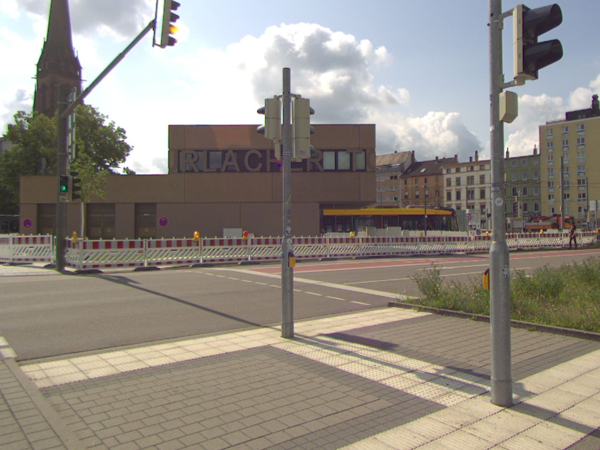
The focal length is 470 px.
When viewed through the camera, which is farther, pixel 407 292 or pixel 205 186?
pixel 205 186

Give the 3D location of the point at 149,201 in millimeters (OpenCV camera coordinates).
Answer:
(-9346, -1393, 29431)

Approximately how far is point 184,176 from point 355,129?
10.9m

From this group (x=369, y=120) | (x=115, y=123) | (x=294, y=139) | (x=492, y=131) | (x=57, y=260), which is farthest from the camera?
(x=115, y=123)

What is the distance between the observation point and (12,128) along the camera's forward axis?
72709 mm

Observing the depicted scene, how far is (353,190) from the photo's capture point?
29083mm

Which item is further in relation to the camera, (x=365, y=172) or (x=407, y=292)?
(x=365, y=172)

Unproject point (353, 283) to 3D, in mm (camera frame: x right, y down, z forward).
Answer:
(1321, 1378, 11664)

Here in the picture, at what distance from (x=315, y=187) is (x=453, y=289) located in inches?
850

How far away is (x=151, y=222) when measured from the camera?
97.3 ft

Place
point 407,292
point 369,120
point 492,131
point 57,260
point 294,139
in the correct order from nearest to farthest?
1. point 492,131
2. point 294,139
3. point 407,292
4. point 57,260
5. point 369,120

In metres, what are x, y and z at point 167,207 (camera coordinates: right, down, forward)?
(-8.14, -1.07, 29.27)

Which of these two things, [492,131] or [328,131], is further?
[328,131]

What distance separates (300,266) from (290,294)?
5.70 meters

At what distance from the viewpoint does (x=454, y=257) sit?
20.4 metres

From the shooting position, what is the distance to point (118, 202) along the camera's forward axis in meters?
29.2

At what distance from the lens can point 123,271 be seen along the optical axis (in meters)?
13.9

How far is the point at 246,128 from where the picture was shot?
95.8 feet

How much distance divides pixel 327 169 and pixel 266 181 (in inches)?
152

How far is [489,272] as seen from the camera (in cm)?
389

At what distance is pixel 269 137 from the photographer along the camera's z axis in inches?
250

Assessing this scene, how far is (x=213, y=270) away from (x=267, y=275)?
197cm

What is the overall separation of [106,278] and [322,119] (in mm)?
19679
